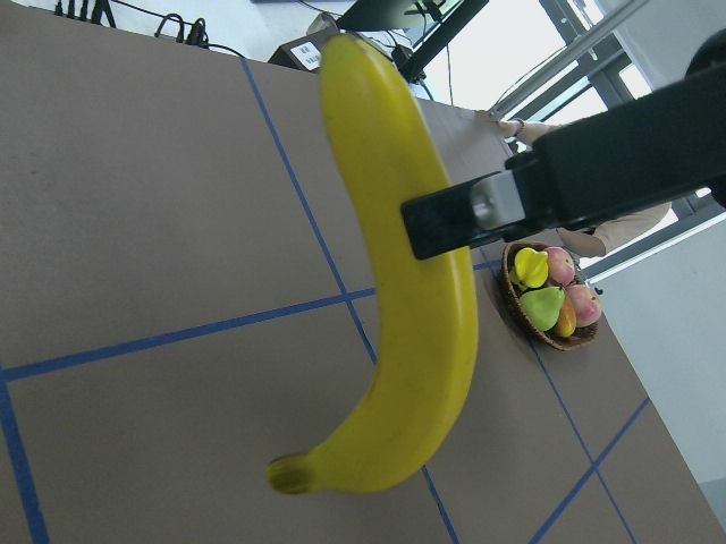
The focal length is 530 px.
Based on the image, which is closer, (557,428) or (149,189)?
(149,189)

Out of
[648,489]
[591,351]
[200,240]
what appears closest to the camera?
[200,240]

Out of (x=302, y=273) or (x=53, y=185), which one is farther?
(x=302, y=273)

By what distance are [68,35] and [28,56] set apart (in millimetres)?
64

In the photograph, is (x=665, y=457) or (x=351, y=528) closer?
(x=351, y=528)

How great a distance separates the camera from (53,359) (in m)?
0.427

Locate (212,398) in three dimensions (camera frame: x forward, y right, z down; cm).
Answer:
(50.3, -14.4, 11.9)

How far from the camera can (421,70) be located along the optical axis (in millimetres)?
1197

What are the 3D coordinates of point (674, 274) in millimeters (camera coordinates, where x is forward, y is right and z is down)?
(2081, 1233, 3)

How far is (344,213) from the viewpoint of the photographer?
0.772 metres

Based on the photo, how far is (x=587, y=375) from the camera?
1051mm

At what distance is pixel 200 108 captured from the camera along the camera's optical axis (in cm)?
67.3

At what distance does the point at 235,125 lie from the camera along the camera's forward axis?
0.703 metres

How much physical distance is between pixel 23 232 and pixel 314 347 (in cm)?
31.2

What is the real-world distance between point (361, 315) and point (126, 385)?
0.317m

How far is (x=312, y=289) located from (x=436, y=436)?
1.371ft

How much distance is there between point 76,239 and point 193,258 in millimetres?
114

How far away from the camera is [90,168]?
52.9 centimetres

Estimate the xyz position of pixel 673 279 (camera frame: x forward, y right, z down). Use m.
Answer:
(2.084, 1.229, 0.021)

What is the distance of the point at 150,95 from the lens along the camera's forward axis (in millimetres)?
628

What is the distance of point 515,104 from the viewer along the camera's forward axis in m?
1.322

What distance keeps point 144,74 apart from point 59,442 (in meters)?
0.441

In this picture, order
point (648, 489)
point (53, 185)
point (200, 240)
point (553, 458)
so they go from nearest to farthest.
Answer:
1. point (53, 185)
2. point (200, 240)
3. point (553, 458)
4. point (648, 489)
